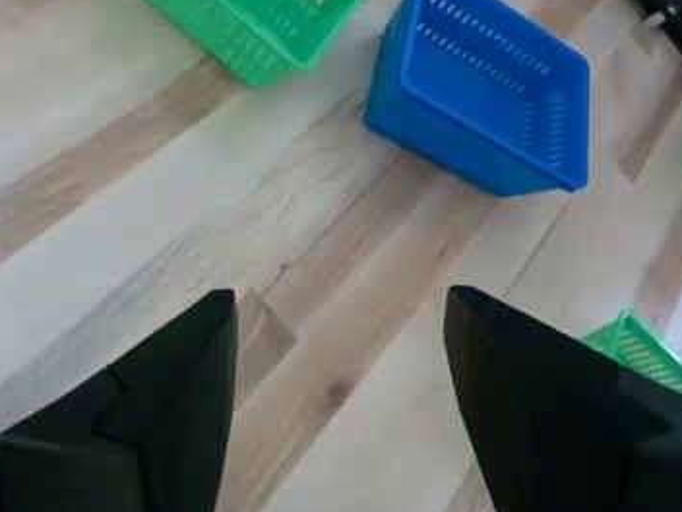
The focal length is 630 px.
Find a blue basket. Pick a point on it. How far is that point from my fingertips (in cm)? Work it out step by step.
Where the fingertips would meet: at (341, 318), depth ~ 11.0 cm
Blue basket: at (481, 84), depth ~ 47.8 cm
Ahead = object depth - fingertip depth = 47.8 - 11.0 = 36.8 cm
Right of the fingertips ~ 14.1 cm
Down from the fingertips ~ -11.4 cm
Straight-line distance = sqrt(ahead**2 + right**2 + down**2) = sqrt(36.8**2 + 14.1**2 + (-11.4)**2) = 41.0 cm
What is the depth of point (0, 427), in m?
0.27
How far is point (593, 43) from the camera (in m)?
0.60
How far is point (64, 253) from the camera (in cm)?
31.1
